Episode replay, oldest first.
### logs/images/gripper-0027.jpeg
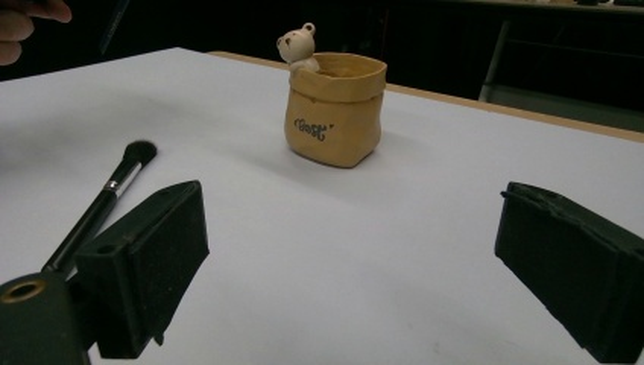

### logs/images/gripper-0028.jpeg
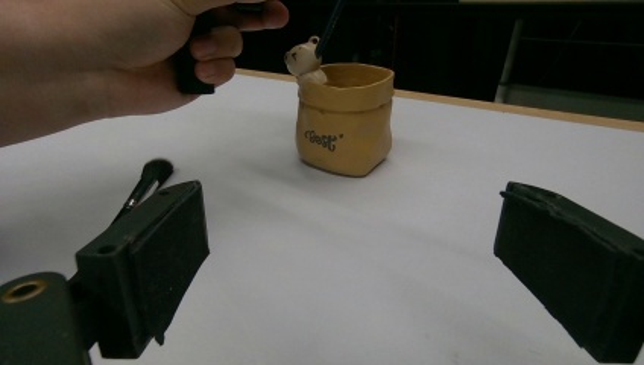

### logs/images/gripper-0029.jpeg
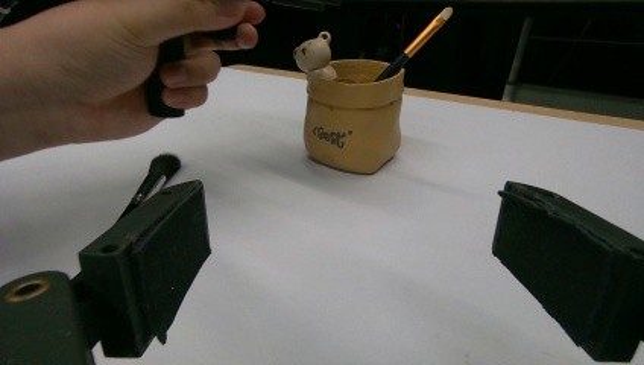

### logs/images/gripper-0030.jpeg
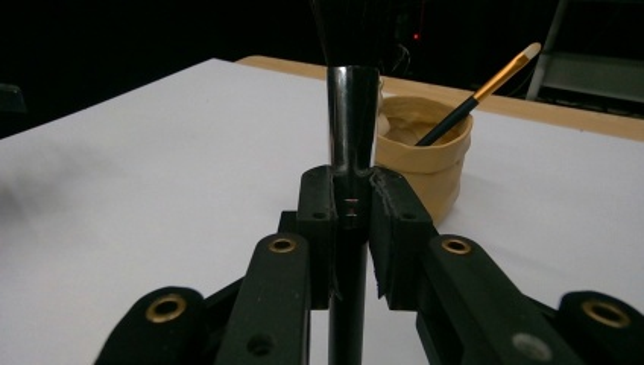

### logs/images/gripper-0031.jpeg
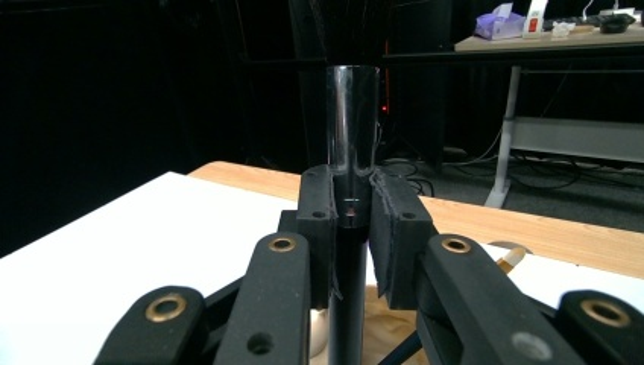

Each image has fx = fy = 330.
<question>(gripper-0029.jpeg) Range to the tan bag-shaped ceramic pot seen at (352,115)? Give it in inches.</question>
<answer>Relative to the camera, the tan bag-shaped ceramic pot seen at (352,115) sits at a depth of 10 in.</answer>
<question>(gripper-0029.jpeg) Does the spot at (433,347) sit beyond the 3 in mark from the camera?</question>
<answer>yep</answer>
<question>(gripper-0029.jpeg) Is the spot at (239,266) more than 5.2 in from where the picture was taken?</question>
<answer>yep</answer>
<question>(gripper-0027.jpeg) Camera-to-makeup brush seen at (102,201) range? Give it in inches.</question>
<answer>The makeup brush seen at (102,201) is at a depth of 9 in.</answer>
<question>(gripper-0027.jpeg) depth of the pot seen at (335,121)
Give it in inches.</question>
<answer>The estimated depth of the pot seen at (335,121) from the camera is 10 in.</answer>
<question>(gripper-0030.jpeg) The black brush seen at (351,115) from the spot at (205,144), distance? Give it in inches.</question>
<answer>As the crow flies, the black brush seen at (351,115) to the spot at (205,144) is 13 in.</answer>
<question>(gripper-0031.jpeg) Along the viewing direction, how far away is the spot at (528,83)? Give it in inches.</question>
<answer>The spot at (528,83) lies at roughly 53 in from the camera.</answer>
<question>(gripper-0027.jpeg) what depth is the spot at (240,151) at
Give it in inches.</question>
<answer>Along the camera's viewing axis, the spot at (240,151) is 12 in out.</answer>
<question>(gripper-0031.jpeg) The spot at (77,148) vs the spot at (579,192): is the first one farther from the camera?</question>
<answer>nope</answer>
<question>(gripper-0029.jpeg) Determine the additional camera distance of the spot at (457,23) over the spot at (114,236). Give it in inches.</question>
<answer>The depth gap between the spot at (114,236) and the farther spot at (457,23) is 56 in.</answer>
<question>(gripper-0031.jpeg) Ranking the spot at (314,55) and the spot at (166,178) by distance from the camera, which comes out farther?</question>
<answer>From the camera's viewpoint, the farther of the spot at (314,55) and the spot at (166,178) is the spot at (314,55).</answer>
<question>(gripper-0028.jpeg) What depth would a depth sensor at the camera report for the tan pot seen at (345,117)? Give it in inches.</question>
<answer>Along the camera's viewing axis, the tan pot seen at (345,117) is 10 in out.</answer>
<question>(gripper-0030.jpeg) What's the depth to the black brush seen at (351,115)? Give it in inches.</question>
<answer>Judging by eye, the black brush seen at (351,115) is 3 in from the camera.</answer>
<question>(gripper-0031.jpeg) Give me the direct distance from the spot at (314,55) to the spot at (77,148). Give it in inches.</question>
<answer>Straight-line distance, the spot at (314,55) to the spot at (77,148): 34 in.</answer>
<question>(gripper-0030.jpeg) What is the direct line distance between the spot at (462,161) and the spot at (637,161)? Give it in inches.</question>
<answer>The 3D distance between the spot at (462,161) and the spot at (637,161) comes to 8 in.</answer>
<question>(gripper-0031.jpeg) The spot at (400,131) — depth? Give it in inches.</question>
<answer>The depth of the spot at (400,131) is 71 in.</answer>
